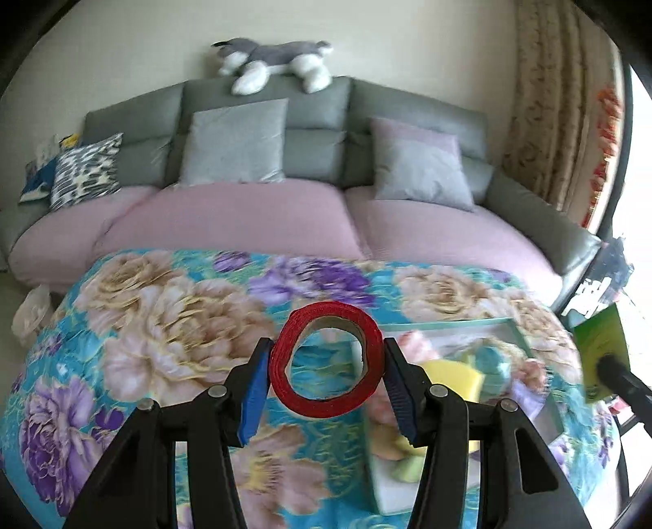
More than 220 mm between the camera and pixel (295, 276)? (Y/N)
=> Y
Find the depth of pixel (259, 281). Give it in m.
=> Approx. 0.405 m
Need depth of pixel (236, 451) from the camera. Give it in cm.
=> Approx. 19.9 cm
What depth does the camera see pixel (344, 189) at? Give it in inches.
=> Approx. 39.4 in
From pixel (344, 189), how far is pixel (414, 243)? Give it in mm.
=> Approx. 526 mm
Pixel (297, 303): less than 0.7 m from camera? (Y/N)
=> Y
